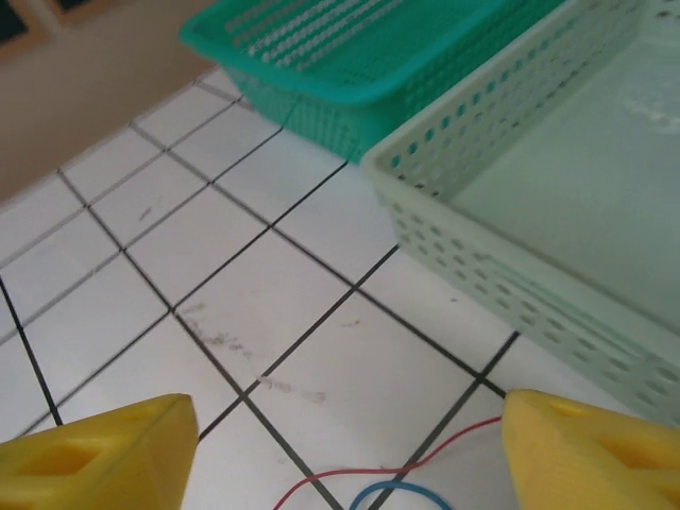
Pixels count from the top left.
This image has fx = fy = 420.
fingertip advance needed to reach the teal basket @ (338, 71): 17.4 in
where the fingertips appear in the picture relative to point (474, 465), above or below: above
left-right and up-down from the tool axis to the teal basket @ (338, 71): left by 0.2 in and up by 2.0 in
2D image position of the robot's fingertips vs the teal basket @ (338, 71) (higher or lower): lower
